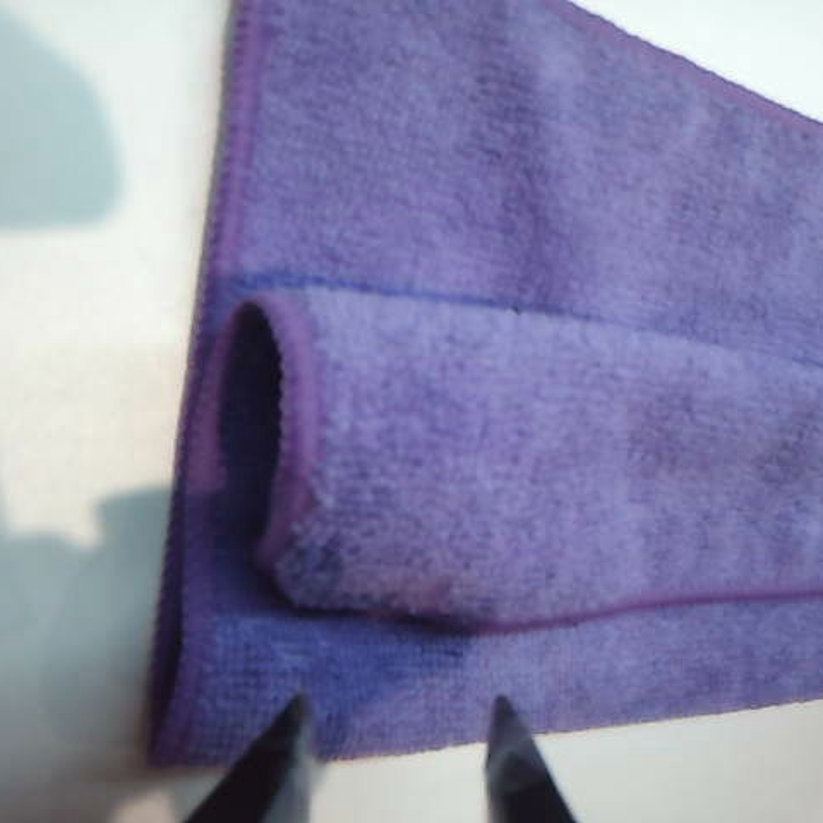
Operator: Along the gripper's pointing direction, how far is the fingertip plane from the cloth near <600, 427>? (Unit: millimeters) A rough figure will do. Answer in JSON.
Robot: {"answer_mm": 61}
Operator: Sideways move to line up with the cloth near <600, 427>, please. (Unit: millimeters) A rough figure will do. Answer in JSON. Use signs: + is right.
Robot: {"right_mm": 32}
